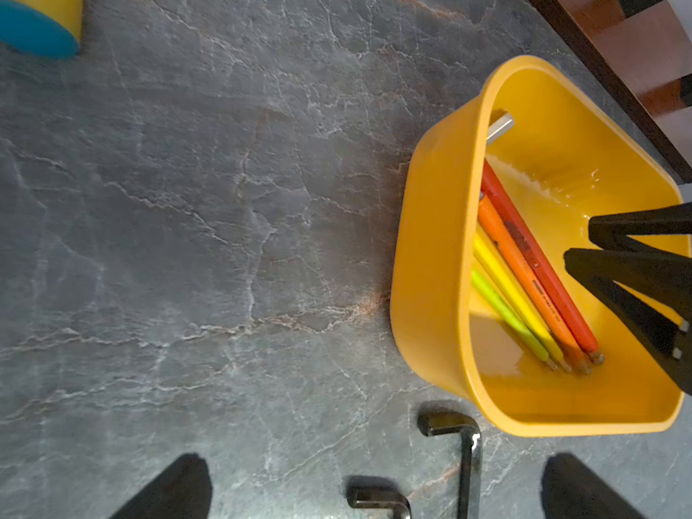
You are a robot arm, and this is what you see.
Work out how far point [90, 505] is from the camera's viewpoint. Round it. 13 cm
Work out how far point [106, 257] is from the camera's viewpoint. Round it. 14 cm
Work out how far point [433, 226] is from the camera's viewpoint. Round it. 16 cm
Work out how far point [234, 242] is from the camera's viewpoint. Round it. 16 cm
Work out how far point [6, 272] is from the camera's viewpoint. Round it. 13 cm
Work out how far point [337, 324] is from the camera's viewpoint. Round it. 18 cm
